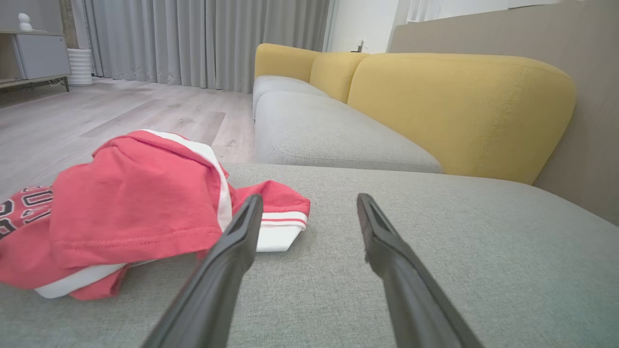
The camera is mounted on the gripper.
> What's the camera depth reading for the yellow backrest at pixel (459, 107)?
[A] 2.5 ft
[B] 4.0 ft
A
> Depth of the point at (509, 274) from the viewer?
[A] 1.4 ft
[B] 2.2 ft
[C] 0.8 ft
C
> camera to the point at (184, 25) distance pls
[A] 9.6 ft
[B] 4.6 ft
A
